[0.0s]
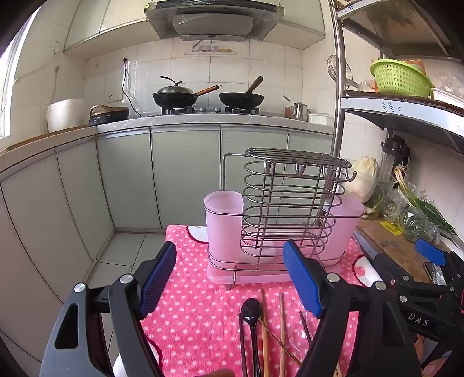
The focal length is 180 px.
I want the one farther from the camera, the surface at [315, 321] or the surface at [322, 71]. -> surface at [322, 71]
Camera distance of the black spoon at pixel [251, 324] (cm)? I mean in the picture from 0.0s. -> 22.7
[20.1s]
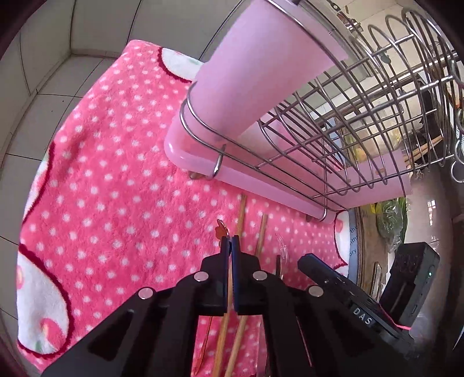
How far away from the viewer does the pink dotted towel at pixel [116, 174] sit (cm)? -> 13.7
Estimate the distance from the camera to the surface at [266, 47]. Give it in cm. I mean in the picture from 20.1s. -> 6.3
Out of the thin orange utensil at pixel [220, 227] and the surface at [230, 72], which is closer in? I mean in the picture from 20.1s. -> surface at [230, 72]
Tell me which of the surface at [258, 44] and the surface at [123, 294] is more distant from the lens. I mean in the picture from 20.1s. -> surface at [123, 294]
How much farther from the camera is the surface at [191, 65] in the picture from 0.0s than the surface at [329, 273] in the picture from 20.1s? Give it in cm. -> 102.5
